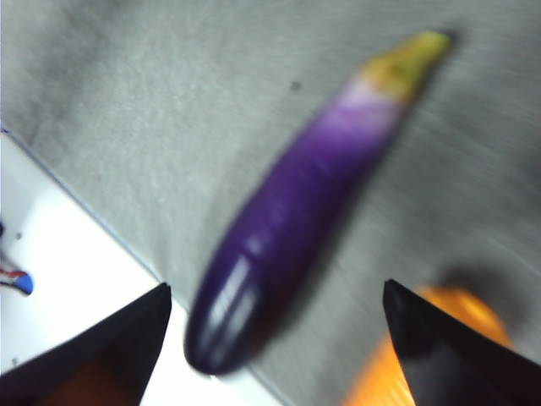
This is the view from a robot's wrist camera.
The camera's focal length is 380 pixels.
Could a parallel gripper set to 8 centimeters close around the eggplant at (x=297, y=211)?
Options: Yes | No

Yes

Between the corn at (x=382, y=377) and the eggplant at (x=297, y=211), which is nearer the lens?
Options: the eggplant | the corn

the corn

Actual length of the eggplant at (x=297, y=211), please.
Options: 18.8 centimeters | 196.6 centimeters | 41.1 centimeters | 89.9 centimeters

18.8 centimeters

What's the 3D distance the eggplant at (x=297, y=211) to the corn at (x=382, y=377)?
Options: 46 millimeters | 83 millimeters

83 millimeters

